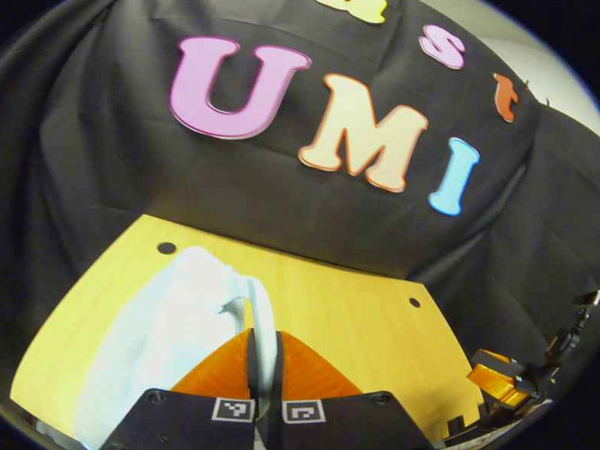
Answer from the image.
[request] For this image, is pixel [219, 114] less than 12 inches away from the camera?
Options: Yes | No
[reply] No
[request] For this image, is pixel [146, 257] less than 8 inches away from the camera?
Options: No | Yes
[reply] No
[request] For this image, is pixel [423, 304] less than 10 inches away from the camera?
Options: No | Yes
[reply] No
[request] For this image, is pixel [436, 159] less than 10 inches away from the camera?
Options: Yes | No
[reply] No
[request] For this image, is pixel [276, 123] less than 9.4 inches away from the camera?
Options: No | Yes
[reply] No
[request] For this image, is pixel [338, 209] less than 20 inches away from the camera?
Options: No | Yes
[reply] No
